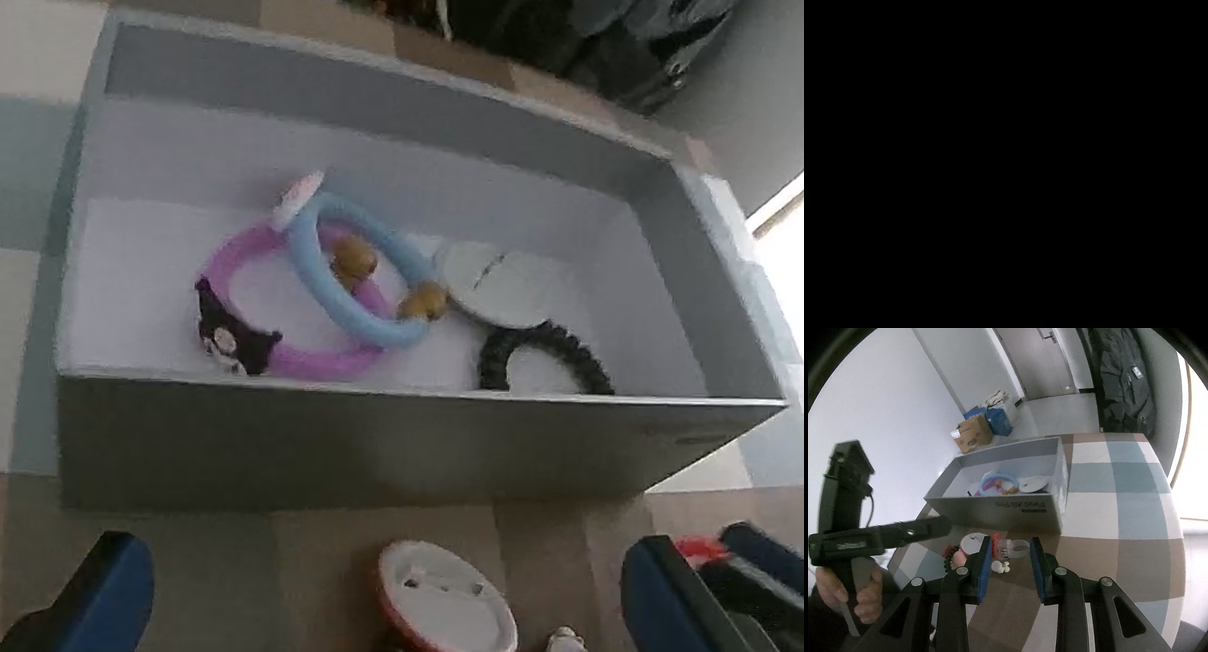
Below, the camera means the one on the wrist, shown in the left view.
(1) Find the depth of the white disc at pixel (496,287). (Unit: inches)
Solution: 8.8 inches
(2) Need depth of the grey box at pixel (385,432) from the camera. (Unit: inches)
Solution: 5.0 inches
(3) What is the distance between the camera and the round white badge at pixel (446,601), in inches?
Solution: 5.9 inches
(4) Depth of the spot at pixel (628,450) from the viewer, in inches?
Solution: 6.6 inches
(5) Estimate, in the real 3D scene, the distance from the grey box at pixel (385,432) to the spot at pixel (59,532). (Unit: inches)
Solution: 3.0 inches
